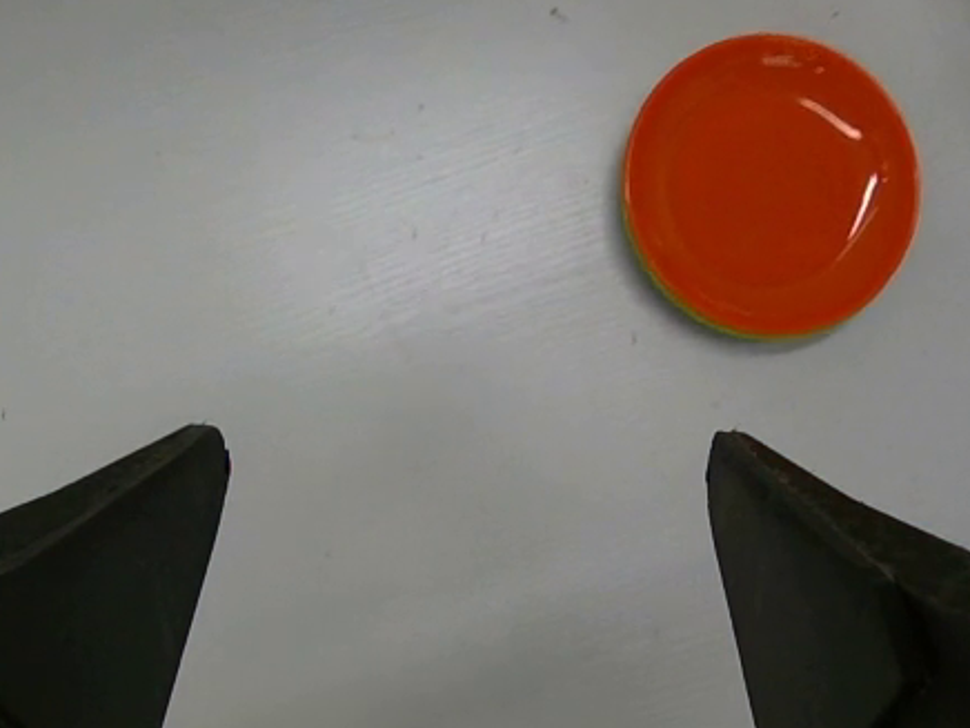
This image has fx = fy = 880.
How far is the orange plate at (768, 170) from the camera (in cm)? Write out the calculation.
Real span ~ 15.1 cm
Opposite edges: (770, 36), (770, 335)
Apparent span = 335 - 36 = 299 px
Depth = focal length * real span / apparent span = 880 * 15.1 / 299 = 44.4 cm
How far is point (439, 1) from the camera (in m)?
0.462
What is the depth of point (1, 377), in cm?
44.3
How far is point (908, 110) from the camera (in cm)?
46.8
